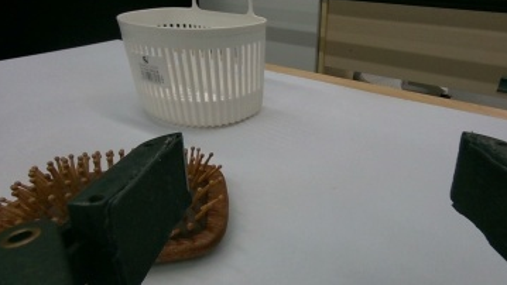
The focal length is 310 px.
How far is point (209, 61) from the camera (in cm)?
28.2
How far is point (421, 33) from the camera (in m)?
1.306
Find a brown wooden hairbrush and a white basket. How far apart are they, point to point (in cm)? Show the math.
Brown wooden hairbrush: pixel (43, 196), depth ≈ 18.0 cm
White basket: pixel (195, 48), depth ≈ 27.2 cm
Offset in the image plane ≈ 12.6 cm
Depth offset = 27.2 - 18.0 = 9.2 cm
Straight-line distance = √(offset in the image plane² + depth offset²) = √(12.6² + 9.2²) = 15.6 cm
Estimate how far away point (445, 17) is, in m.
1.239
